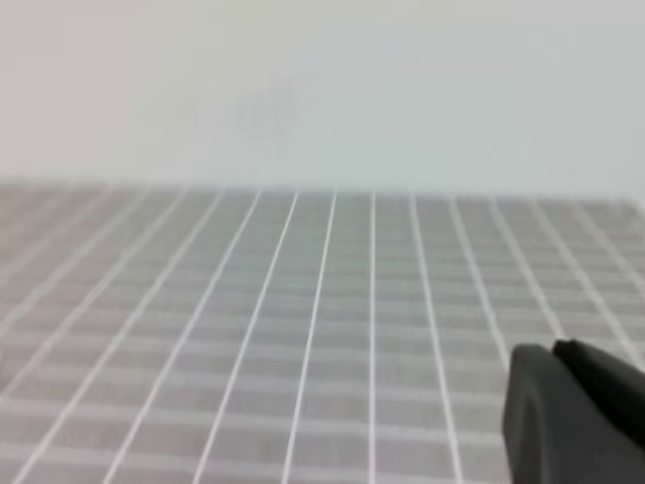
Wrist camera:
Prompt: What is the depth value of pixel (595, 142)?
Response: 0.698 m.

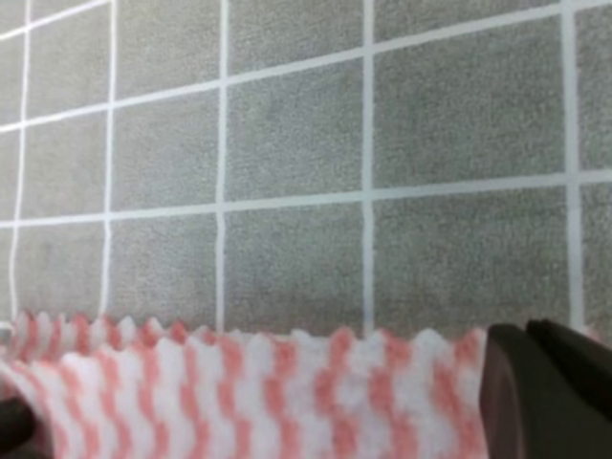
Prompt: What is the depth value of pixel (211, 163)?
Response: 0.177 m.

